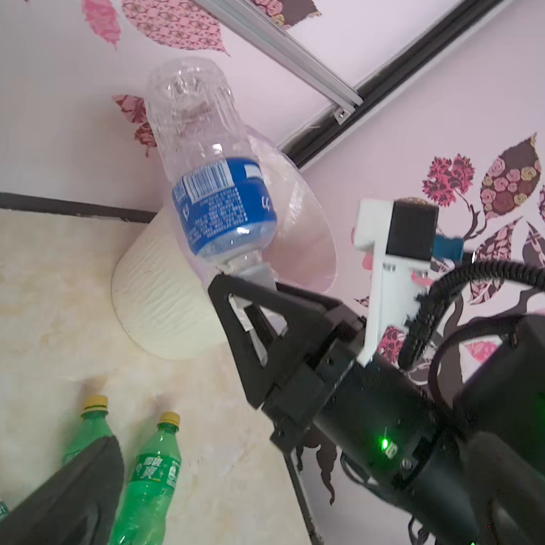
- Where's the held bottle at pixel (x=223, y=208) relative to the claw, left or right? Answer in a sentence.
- To grasp the held bottle at pixel (x=223, y=208), the jaws have to slide left.
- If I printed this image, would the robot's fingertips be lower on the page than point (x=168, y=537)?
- No.
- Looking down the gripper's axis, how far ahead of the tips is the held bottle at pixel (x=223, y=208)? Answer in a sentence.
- Ignoring sideways offset, the held bottle at pixel (x=223, y=208) is ahead of the fingertips along the gripper's pointing direction by 154 millimetres.
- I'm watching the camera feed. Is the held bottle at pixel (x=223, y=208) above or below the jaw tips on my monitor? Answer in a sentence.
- The held bottle at pixel (x=223, y=208) appears above the jaw tips in the picture.
